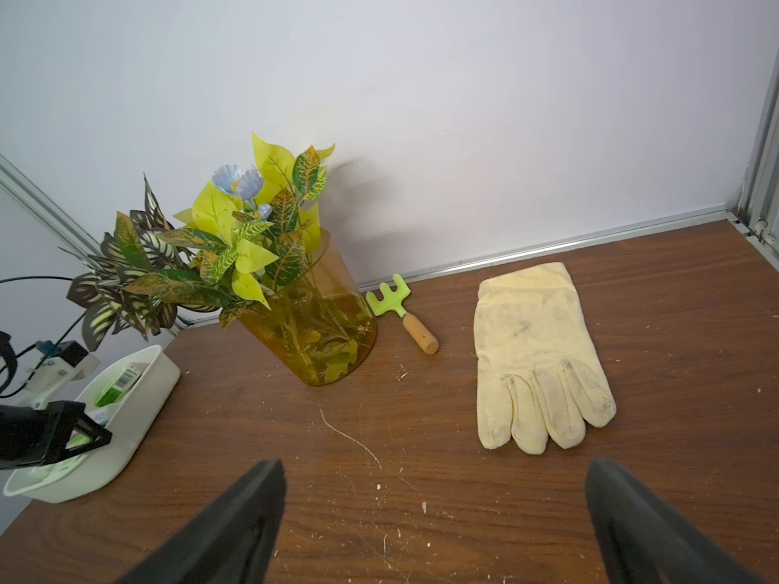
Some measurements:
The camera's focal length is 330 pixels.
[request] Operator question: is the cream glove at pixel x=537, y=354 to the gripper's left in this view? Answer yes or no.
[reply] no
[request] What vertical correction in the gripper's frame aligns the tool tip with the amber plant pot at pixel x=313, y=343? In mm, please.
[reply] Go 171 mm down.
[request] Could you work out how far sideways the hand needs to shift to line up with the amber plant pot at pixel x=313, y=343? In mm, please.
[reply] Close to 153 mm to the left.
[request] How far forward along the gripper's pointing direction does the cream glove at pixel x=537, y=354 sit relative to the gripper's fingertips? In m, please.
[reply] Around 0.251 m forward.
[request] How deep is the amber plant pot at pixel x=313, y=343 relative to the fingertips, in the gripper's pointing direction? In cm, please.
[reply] Close to 31.1 cm.
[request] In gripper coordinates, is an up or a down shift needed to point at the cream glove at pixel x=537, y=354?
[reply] Shift down.
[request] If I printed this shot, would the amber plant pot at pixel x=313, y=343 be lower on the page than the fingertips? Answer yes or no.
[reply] No.
